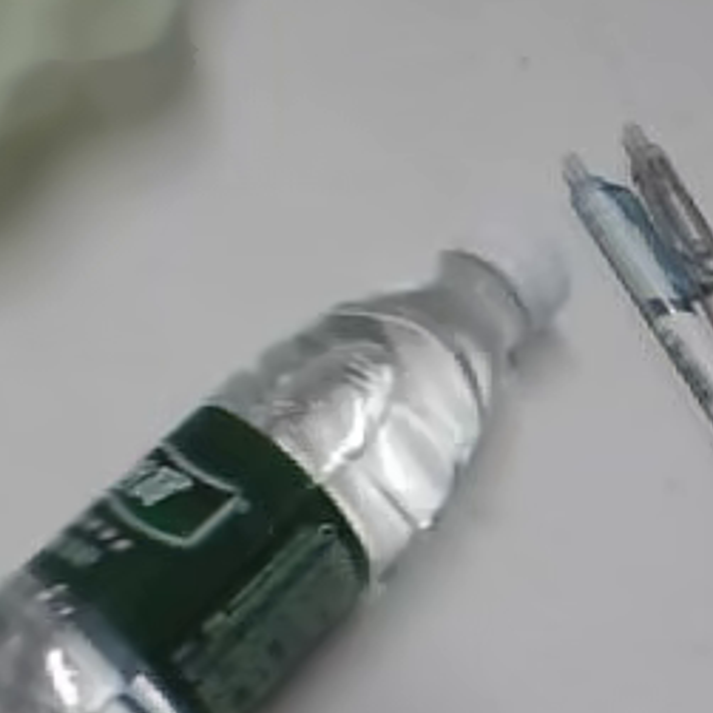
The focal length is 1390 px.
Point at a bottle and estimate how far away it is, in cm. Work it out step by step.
Pixel: (191, 589)
Edges: (201, 409), (365, 591)
Size in pixels = √((365 - 201)² + (591 - 409)²) = 245 px
Physical size ≈ 5.5 cm
Distance from the camera = focal length × physical size / size in pixels = 1390 × 5.5 / 245 = 31.2 cm
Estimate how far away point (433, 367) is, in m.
0.341
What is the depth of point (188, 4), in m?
0.447
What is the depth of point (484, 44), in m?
0.445
